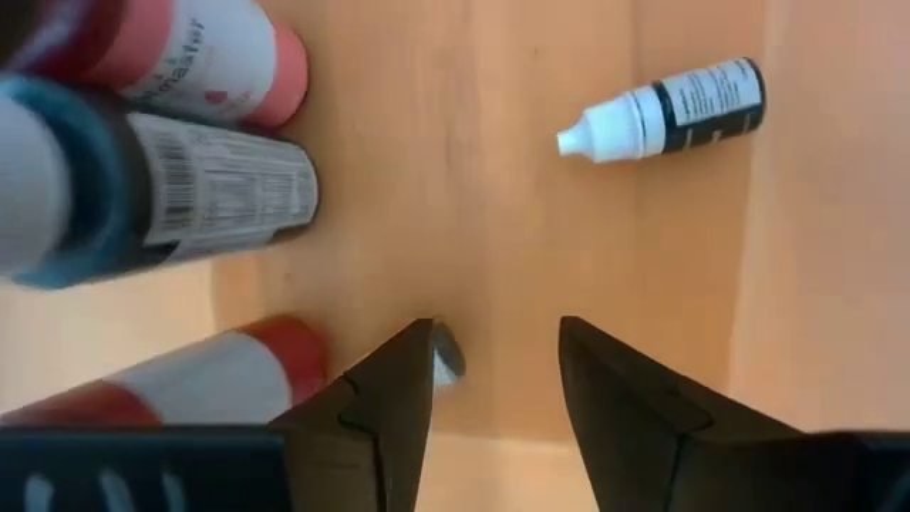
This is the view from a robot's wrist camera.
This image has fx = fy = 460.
[request] Which side of the image centre has room free of the red-labelled bottle at pixel (196, 57), left or right?
[reply] Right
[request] If one person said the red-labelled bottle at pixel (196, 57) is left of the white-capped bottle at pixel (700, 107) and another said the white-capped bottle at pixel (700, 107) is left of the red-labelled bottle at pixel (196, 57), which claim would be right, the first claim or the second claim?
[reply] The first claim
[request] If someone slid the white-capped bottle at pixel (700, 107) farther out on the gripper's same side, would it move left or right as seen by the camera?
[reply] Right
